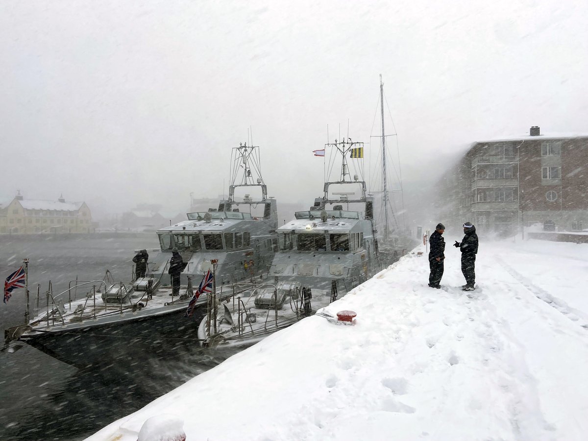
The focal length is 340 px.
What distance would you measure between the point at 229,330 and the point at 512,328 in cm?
524

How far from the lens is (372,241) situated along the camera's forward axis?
13664mm

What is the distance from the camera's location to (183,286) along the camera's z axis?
11086 mm

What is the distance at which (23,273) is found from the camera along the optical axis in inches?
375

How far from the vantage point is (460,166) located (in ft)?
135

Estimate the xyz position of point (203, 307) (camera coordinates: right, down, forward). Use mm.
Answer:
(-2621, 2536, 9992)

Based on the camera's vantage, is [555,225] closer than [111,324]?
No

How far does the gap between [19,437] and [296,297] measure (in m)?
6.43

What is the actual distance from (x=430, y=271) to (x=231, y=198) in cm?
1075

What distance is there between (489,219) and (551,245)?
15.3 meters

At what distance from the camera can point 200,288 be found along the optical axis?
306 inches

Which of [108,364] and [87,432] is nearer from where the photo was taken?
[87,432]

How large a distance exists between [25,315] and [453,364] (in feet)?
31.9

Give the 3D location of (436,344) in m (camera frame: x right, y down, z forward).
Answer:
(1.95, 1.70, 4.71)

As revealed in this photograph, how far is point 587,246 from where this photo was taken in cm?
1748

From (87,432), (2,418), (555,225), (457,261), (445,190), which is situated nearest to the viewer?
(87,432)

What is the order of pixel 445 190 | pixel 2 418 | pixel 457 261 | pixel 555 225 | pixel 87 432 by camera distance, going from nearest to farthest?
pixel 87 432, pixel 2 418, pixel 457 261, pixel 555 225, pixel 445 190

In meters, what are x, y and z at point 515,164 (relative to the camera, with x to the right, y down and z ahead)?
(21.52, -5.41, 33.53)

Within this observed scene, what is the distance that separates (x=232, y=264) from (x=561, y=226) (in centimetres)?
3377

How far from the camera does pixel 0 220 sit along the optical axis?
3115 inches

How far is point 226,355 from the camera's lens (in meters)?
7.03

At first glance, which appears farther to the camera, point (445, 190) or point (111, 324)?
point (445, 190)

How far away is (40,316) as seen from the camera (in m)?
8.91
